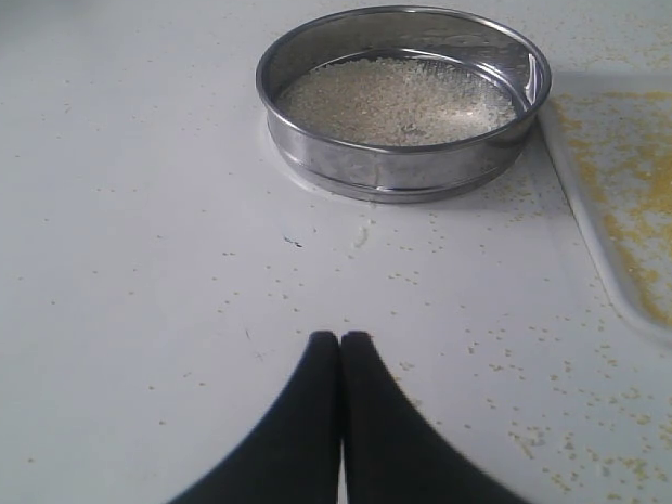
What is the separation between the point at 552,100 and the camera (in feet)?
1.423

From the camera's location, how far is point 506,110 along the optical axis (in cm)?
41.8

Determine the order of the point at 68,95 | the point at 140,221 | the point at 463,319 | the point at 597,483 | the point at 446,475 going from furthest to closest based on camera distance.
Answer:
the point at 68,95 → the point at 140,221 → the point at 463,319 → the point at 597,483 → the point at 446,475

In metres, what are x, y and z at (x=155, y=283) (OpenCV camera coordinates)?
(-0.105, 0.018, 0.311)

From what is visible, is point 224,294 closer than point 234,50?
Yes

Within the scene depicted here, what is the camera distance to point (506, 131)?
333 millimetres

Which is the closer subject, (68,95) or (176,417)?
(176,417)

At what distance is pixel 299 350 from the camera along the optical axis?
0.276 metres

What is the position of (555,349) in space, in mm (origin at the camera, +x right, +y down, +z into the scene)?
(111, 49, 275)

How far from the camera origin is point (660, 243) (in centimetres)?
32.3

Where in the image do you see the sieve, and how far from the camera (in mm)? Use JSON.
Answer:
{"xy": [403, 100], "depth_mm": 430}

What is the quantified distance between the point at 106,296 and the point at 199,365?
77 mm

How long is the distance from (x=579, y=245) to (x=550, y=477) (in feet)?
0.487

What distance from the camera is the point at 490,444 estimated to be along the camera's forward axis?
0.241 meters

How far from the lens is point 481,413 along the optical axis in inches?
9.90

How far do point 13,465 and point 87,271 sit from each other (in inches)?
4.52

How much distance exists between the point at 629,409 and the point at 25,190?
0.390 m

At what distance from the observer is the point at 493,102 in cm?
43.4
